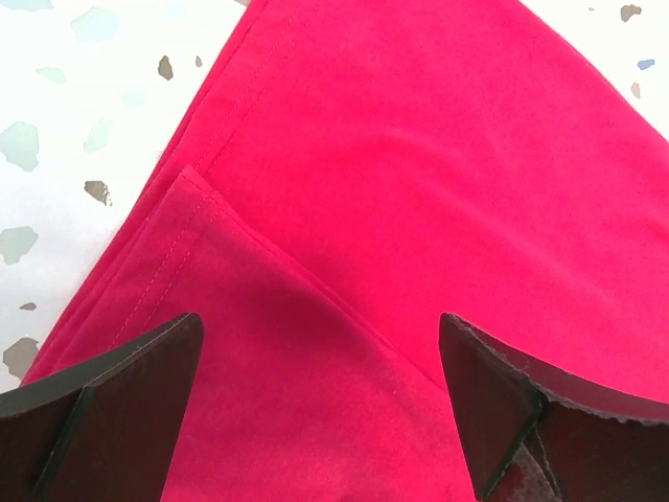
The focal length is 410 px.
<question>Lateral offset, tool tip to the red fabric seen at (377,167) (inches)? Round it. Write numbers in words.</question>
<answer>Right one inch.</answer>
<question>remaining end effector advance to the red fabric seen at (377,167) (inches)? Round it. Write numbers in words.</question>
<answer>Three inches.</answer>
